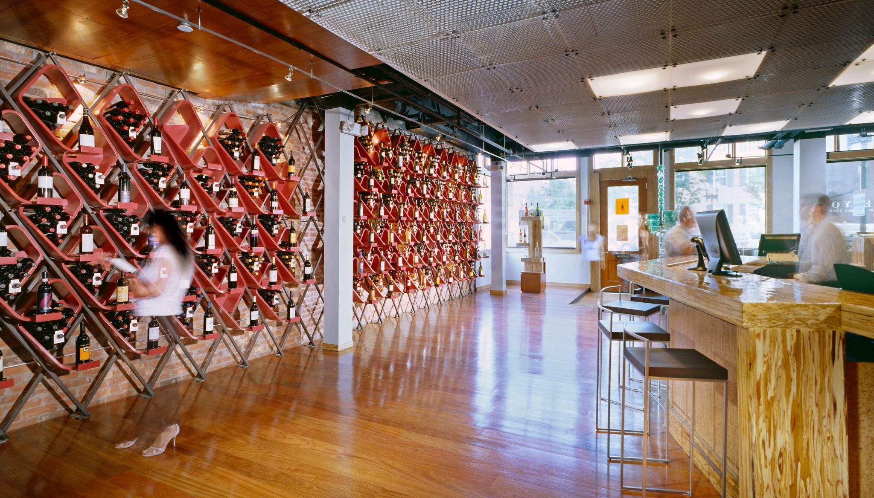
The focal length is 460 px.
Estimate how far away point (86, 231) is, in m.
3.336
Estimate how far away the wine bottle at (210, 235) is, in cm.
419.1
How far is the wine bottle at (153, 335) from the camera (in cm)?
376.2
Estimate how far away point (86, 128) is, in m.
3.334
